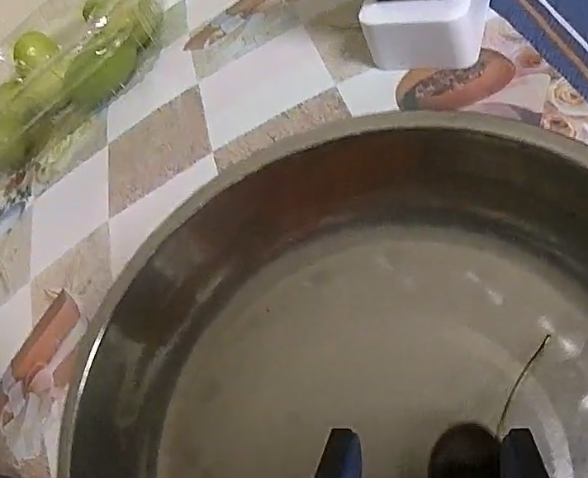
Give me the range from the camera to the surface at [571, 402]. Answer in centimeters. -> 12.9 cm
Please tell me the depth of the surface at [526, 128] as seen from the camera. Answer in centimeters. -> 14.3 cm
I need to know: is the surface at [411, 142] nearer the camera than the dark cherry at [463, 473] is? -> no
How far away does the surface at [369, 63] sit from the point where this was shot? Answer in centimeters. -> 23.2 cm
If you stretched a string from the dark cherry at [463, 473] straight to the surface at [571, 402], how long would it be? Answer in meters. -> 0.040 m
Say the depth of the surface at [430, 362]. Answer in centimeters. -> 15.5 cm
